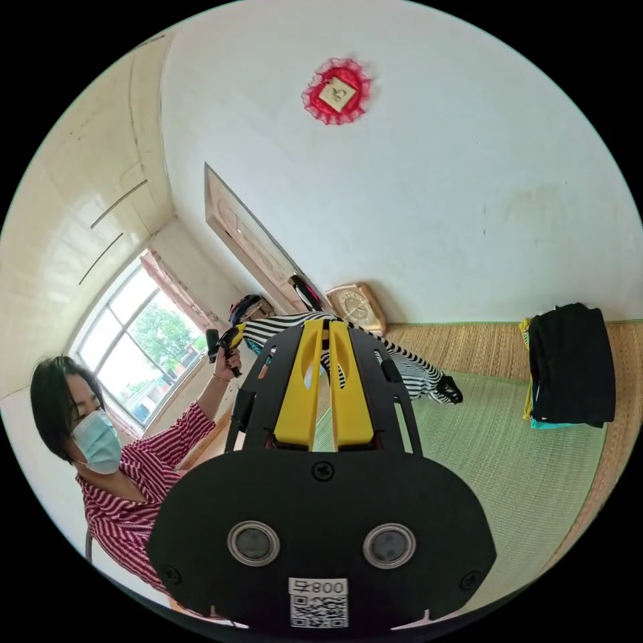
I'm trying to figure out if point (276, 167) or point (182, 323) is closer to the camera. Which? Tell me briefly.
Point (276, 167), I think.
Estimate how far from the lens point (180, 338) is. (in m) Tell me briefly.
Point (180, 338) sits about 2.81 meters away.
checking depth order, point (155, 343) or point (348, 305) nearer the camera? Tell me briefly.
The nearer one is point (348, 305).
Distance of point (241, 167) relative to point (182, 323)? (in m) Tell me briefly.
roughly 2.96 meters
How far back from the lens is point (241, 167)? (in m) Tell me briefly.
Looks like 0.87 meters.
